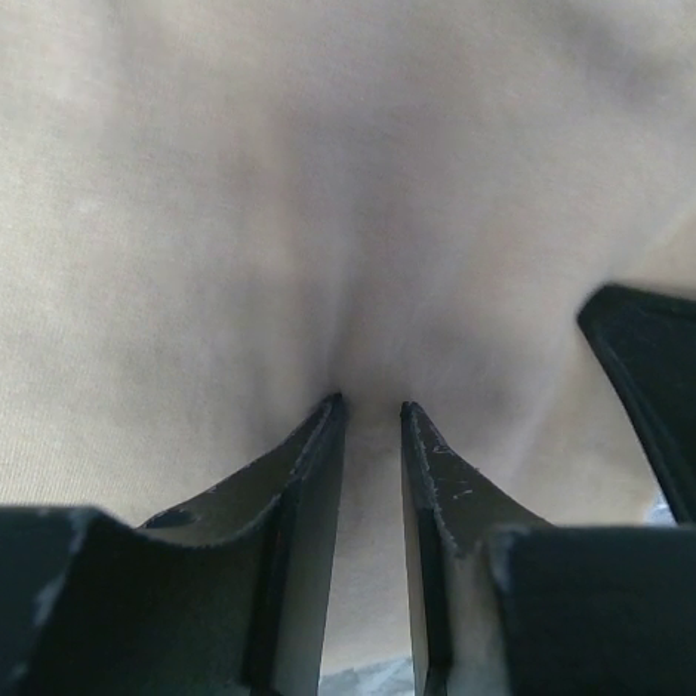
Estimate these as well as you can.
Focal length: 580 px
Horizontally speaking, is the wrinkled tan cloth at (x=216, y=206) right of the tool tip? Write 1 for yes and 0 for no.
0
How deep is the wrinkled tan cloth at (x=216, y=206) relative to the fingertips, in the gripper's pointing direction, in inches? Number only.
0.8
